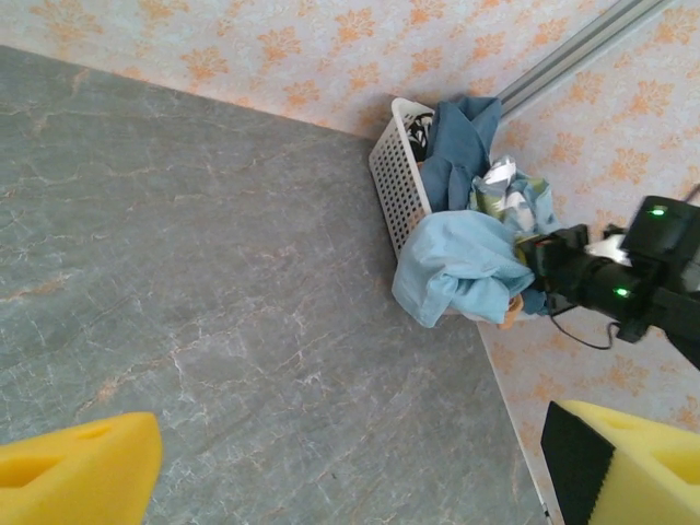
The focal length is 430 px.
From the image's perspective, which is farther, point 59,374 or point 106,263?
point 106,263

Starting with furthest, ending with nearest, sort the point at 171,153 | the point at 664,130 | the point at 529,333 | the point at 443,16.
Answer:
1. the point at 529,333
2. the point at 664,130
3. the point at 443,16
4. the point at 171,153

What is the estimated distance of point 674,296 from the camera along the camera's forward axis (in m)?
0.37

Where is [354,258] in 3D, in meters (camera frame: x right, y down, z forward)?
(0.014, -0.007, 0.599)

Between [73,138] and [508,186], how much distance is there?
541 mm

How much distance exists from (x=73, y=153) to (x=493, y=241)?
0.48 m

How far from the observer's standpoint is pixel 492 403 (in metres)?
0.67

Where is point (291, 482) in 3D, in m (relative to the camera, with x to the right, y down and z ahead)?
(-0.052, 0.214, 0.418)

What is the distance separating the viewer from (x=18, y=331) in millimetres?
331

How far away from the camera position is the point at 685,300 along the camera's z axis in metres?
0.36

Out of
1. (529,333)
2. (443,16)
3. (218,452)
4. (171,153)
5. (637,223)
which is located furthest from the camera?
(529,333)

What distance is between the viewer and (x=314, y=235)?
56.9cm

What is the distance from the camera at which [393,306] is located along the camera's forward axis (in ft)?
2.00

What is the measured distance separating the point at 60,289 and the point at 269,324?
0.20 m

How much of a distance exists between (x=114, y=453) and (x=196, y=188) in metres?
0.44

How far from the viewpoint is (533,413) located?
2.399 feet

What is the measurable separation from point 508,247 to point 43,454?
559 millimetres

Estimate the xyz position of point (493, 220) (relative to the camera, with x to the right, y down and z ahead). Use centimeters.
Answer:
(19.7, -5.7, 56.7)

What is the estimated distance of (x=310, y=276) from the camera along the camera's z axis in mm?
537

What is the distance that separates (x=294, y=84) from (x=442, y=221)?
27.7 centimetres

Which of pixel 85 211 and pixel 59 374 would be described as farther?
pixel 85 211

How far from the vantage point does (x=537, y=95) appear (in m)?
0.72

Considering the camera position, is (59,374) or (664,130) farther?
(664,130)
